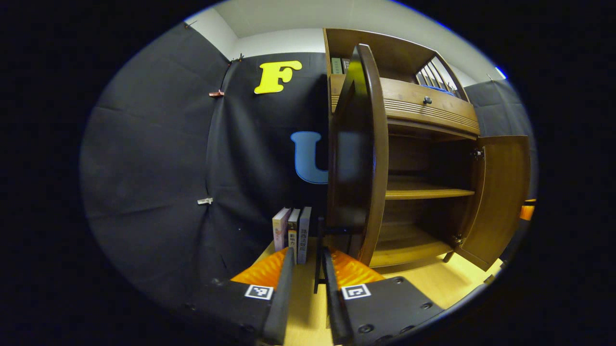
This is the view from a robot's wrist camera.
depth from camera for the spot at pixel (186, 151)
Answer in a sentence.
The spot at pixel (186, 151) has a depth from the camera of 64 cm.

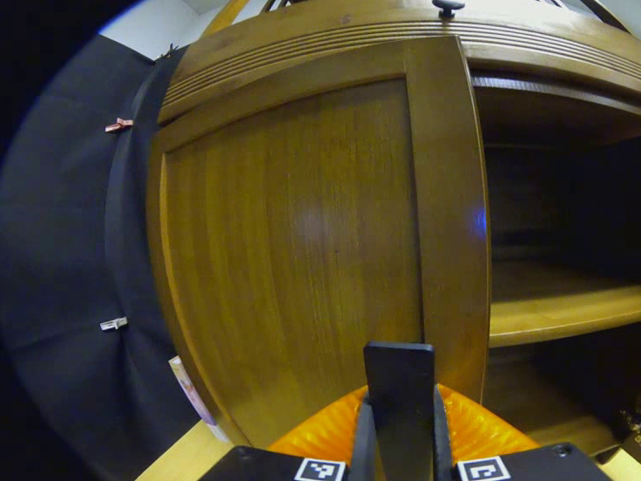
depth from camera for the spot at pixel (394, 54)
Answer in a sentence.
The spot at pixel (394, 54) has a depth from the camera of 11 cm.

